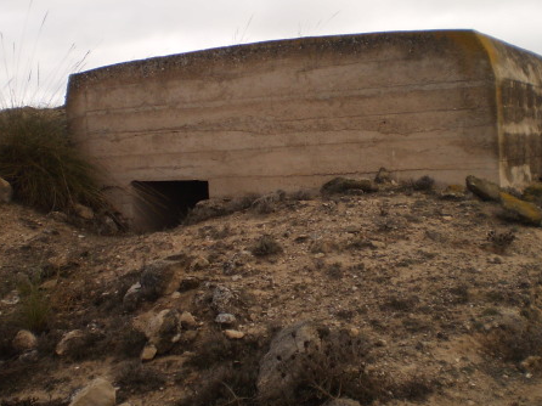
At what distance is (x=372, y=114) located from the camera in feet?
21.4

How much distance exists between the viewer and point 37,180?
7135 mm

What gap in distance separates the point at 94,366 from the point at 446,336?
7.12 ft

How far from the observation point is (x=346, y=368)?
3415mm

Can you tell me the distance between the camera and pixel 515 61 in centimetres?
698

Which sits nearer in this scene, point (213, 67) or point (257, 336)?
point (257, 336)

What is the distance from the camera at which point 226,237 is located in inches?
220

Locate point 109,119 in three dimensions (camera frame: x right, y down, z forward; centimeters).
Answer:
(-193, -100, 767)

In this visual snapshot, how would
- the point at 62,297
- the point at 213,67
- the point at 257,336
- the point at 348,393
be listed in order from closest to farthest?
the point at 348,393, the point at 257,336, the point at 62,297, the point at 213,67

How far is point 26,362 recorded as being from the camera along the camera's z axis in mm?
4169

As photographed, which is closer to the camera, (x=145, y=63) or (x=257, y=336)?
(x=257, y=336)

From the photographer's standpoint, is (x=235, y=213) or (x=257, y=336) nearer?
(x=257, y=336)

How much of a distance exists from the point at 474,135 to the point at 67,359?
4.23 m

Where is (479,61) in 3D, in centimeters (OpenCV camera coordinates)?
(203, -138, 622)

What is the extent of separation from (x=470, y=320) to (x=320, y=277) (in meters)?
1.10

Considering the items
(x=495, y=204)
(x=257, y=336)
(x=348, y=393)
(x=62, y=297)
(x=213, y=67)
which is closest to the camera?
(x=348, y=393)

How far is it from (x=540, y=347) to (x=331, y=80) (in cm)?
361

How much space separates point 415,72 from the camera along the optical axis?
6.37 m

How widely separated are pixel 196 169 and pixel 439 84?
278 centimetres

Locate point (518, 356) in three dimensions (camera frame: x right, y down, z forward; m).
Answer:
(1.42, 0.88, 3.74)

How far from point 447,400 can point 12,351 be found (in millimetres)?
2793

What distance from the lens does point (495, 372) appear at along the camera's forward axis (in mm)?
3609

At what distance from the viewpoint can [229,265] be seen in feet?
16.1
